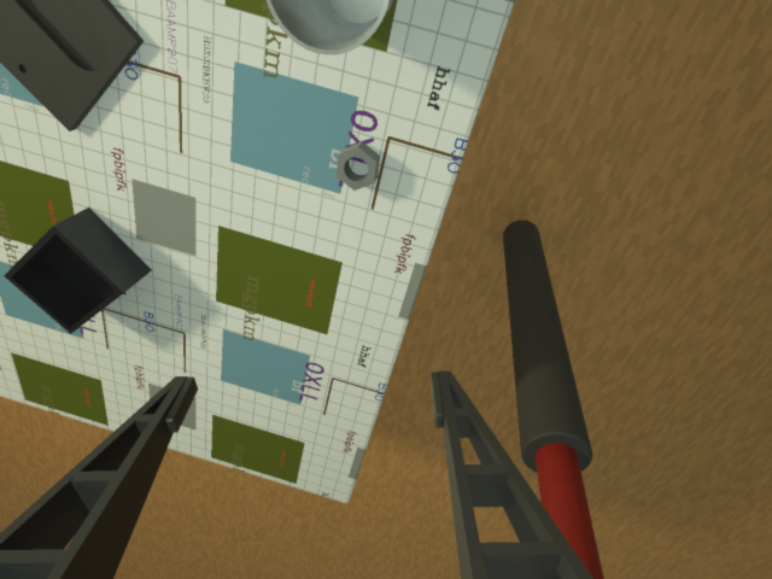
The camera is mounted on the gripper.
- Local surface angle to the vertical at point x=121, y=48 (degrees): 89
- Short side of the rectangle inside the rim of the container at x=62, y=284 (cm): 9
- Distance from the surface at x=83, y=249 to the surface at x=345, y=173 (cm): 32
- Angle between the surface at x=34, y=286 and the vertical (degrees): 1
